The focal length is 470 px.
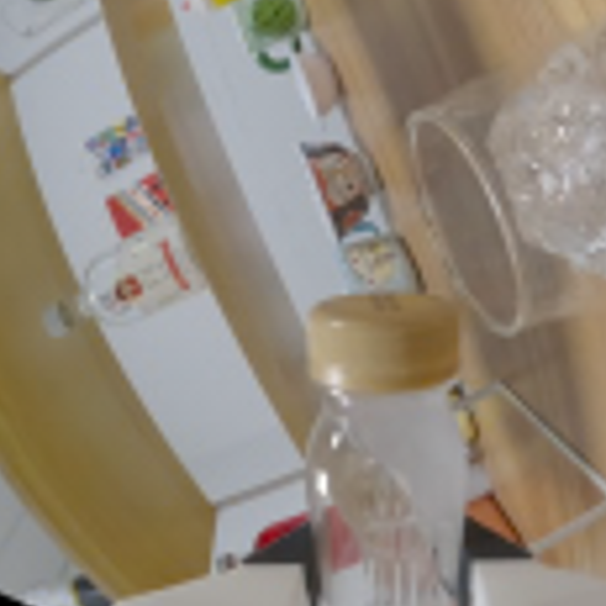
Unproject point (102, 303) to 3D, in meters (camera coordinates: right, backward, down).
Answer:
(-0.095, -0.202, 0.000)

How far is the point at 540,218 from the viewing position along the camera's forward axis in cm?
8.6

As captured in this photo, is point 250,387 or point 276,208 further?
point 250,387

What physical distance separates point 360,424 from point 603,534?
12.81 inches

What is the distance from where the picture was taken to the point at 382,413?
0.304 ft

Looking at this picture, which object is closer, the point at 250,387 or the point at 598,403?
the point at 598,403

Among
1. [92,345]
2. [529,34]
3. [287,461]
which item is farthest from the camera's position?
[287,461]

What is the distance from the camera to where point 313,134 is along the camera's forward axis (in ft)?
6.276

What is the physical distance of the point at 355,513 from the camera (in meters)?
0.095

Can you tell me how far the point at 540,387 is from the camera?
0.314 meters

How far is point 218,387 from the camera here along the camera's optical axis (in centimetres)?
219.3

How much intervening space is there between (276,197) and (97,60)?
1124mm

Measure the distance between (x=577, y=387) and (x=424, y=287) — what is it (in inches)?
14.36

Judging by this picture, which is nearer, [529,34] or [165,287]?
[529,34]

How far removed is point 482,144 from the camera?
0.085 m

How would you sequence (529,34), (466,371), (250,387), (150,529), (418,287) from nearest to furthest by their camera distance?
(529,34) → (150,529) → (466,371) → (418,287) → (250,387)

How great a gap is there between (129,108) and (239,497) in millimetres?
1925

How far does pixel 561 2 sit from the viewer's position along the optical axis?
0.385 ft

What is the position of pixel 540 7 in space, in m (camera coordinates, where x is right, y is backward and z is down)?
(0.085, -0.131, -0.114)

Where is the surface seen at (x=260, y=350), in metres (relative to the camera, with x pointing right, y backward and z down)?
(-0.018, -0.191, 0.020)

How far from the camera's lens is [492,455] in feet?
1.990

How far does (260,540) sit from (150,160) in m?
1.950

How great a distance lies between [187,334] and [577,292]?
2127 mm
